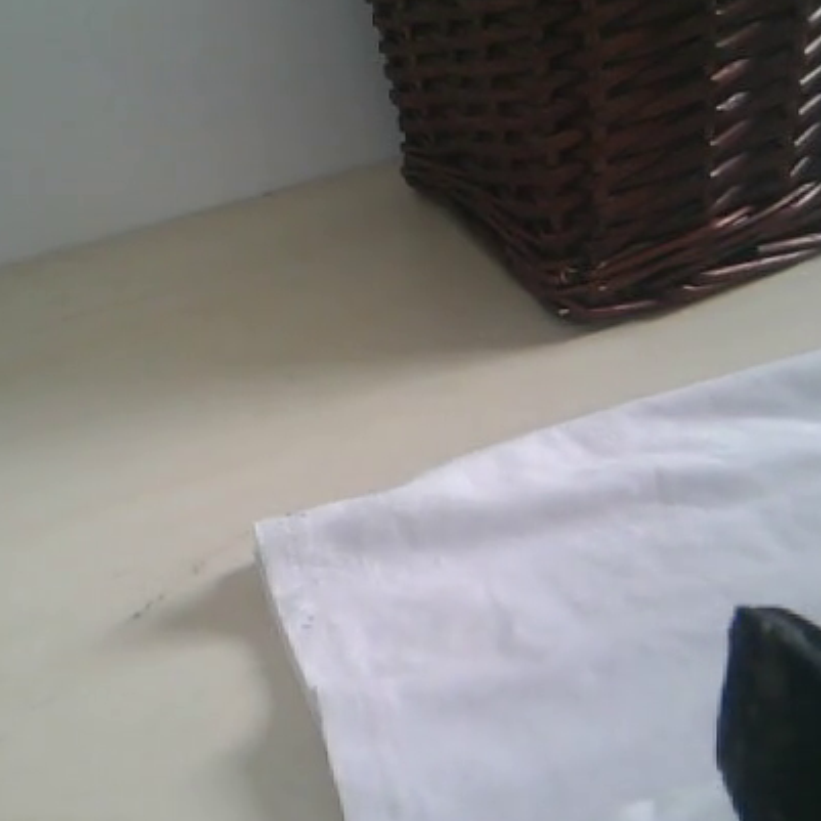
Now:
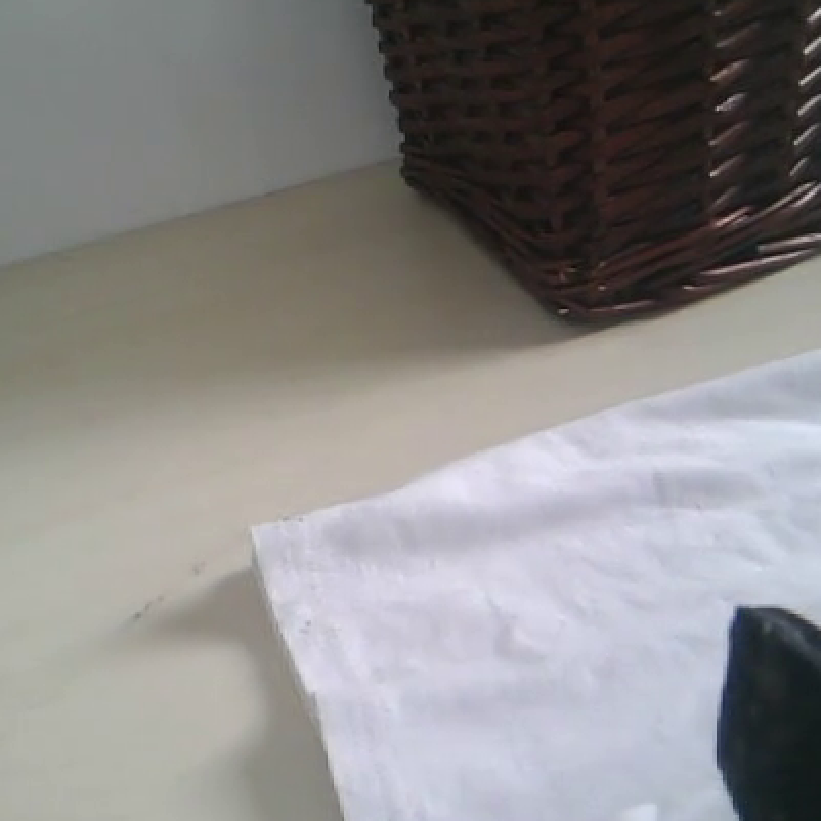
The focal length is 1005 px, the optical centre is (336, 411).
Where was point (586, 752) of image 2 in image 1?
[586, 748]
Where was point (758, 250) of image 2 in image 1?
[759, 251]
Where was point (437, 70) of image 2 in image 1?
[438, 70]
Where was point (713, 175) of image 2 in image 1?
[714, 175]
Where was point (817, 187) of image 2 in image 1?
[818, 187]
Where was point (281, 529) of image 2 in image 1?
[284, 524]
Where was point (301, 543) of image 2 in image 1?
[304, 538]
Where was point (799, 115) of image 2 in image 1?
[800, 115]
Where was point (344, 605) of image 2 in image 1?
[345, 601]
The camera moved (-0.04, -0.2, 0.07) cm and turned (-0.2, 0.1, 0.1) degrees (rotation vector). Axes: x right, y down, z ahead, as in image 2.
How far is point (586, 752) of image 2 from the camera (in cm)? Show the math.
Same point in image 1: (586, 748)
Lens distortion: small
With the camera's turn undone = (586, 748) rotated by (0.2, -0.1, -0.1) degrees = (584, 744)
Parallax in y = 744 - 752 = -8 px, too small to triangulate
Depth ≈ 29.1 cm
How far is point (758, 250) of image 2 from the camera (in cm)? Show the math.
Same point in image 1: (759, 251)
Lens distortion: small
With the camera's turn undone = (759, 251) rotated by (0.2, -0.1, -0.1) degrees = (757, 247)
Parallax in y = 247 - 250 = -3 px, too small to triangulate
Depth ≈ 47.3 cm
